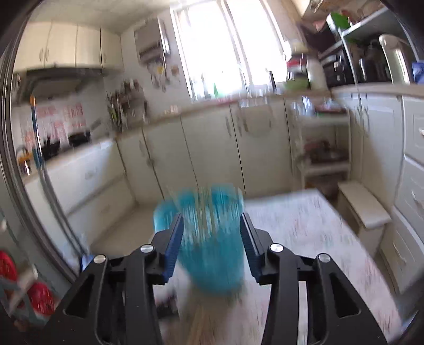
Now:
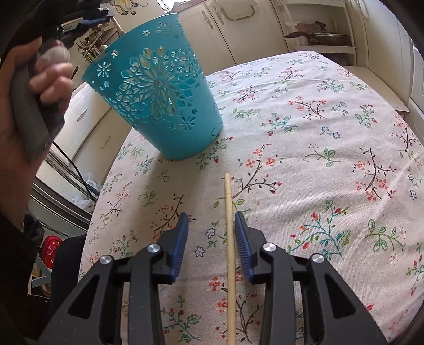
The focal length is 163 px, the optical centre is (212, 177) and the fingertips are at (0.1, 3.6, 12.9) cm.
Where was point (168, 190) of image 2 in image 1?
[198, 316]
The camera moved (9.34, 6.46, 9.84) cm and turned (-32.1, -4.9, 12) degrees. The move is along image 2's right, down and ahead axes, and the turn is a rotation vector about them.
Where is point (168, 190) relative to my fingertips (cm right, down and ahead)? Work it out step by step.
Same point in image 1: (198, 316)
Lens distortion: too large to triangulate
Depth: about 18.6 cm
Right of the camera: about -5.2 cm
Down from the camera: about 1.4 cm
From the fingertips = (right, down, depth) - fingertips = (-5.2, 1.4, 18.6) - (0.1, 3.6, 12.9) = (-5.3, -2.2, 5.7) cm
Would the fingertips close on that exact spot? no
